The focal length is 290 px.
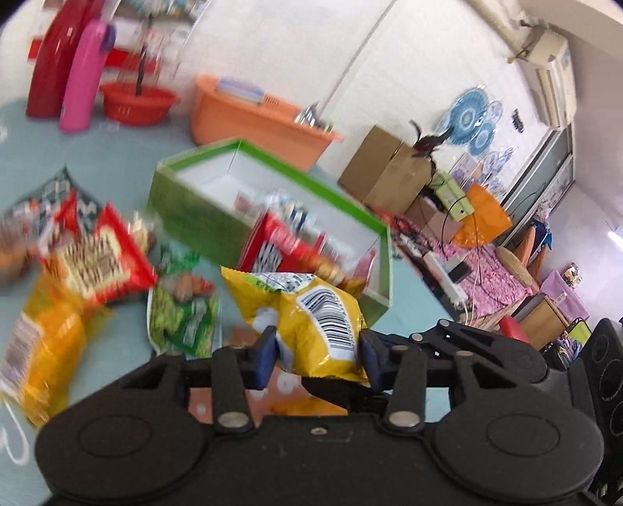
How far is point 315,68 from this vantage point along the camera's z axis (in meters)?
0.66

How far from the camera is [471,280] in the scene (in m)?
1.02

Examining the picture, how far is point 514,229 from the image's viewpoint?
2446 mm

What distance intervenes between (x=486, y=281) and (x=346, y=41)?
110.6 cm

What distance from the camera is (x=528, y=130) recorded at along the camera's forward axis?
1.36 meters

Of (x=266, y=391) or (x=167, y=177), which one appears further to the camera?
(x=167, y=177)

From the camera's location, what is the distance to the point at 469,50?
2.521ft

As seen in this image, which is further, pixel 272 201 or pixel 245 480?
pixel 272 201

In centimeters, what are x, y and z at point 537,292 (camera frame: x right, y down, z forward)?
(201.8, 24.3, 212.3)

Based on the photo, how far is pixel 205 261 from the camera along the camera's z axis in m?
0.29

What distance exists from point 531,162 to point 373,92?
68.46 inches

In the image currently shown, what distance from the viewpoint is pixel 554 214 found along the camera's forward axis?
2702mm

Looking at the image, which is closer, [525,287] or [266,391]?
[266,391]

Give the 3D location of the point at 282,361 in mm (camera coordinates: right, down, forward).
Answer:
(-17, 44, 128)

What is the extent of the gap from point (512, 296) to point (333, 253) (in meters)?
1.42

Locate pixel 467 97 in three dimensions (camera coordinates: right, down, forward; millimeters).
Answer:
(631, -723, 966)

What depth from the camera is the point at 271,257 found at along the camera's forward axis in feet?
0.79

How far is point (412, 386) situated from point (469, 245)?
4.804 feet

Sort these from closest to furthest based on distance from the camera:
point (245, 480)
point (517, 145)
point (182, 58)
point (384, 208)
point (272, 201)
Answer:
point (245, 480) < point (272, 201) < point (182, 58) < point (384, 208) < point (517, 145)

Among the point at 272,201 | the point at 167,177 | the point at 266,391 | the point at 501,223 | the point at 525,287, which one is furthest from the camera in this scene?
the point at 525,287

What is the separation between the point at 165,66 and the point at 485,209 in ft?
4.55

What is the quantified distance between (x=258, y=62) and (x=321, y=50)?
0.18m

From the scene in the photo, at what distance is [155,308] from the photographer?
18.8 cm
